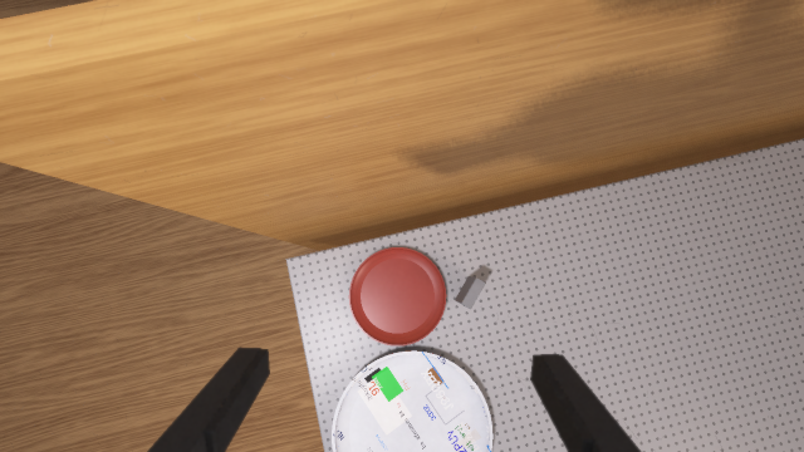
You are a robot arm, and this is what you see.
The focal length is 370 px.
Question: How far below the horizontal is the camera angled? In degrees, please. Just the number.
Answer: 83

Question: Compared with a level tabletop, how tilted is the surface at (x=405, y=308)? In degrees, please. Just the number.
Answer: 0

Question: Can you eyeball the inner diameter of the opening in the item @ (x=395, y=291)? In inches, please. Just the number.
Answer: 5.0

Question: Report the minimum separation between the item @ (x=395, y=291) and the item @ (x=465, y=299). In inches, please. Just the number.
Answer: 0.5

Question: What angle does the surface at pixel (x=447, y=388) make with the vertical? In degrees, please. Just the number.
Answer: 90

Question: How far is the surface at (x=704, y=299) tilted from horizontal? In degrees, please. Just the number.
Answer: 0

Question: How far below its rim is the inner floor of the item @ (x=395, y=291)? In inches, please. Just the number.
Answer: 0.3

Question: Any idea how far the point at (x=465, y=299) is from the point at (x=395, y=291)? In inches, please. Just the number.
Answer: 3.9

